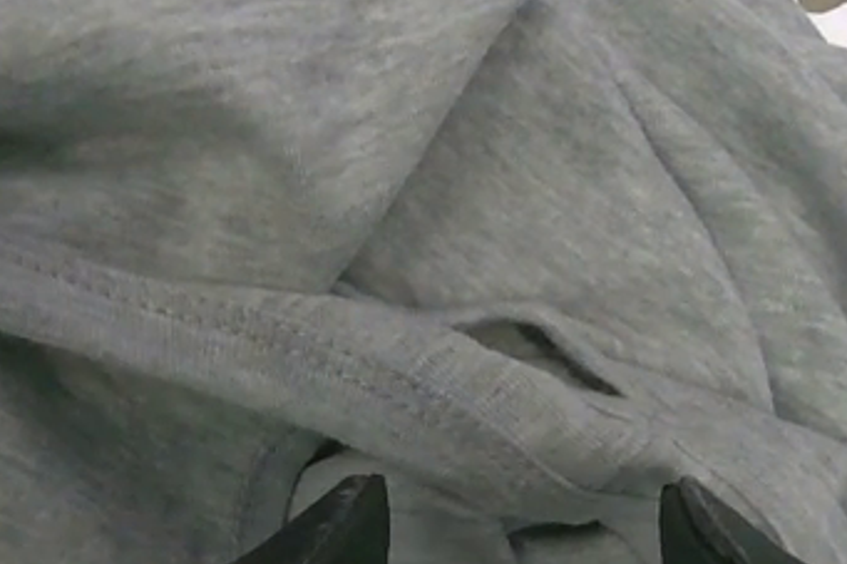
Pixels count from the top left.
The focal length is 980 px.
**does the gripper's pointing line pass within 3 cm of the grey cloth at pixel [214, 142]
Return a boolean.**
False

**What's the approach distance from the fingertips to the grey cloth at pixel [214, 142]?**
0.03 m.

